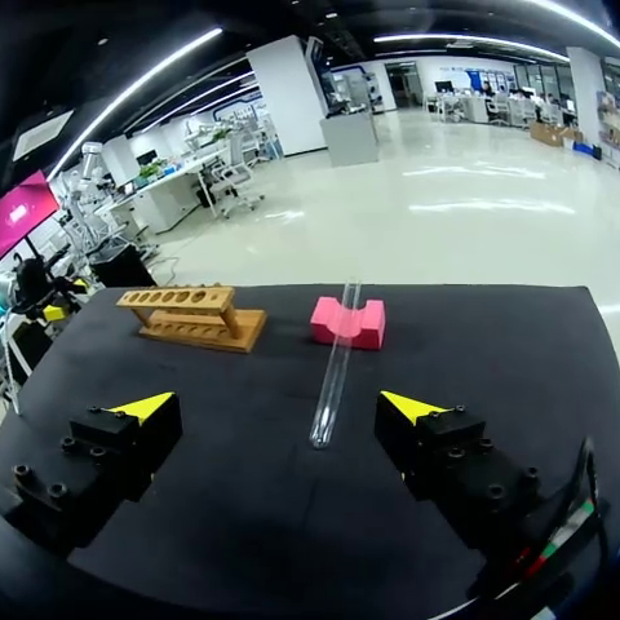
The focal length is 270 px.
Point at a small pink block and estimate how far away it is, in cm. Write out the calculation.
Position in the image: (363, 330)
Endpoints: (310, 321), (384, 325)
Size in pixels = sqrt((384 - 310)^2 + (325 - 321)^2) = 74 px
Physical size: about 8.3 cm
Depth = focal length * physical size / size in pixels = 270 * 8.3 / 74 = 30.3 cm
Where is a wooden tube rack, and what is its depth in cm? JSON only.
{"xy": [208, 309], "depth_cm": 31.1}
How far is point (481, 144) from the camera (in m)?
2.989
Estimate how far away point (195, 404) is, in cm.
31.0
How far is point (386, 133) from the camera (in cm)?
408.2
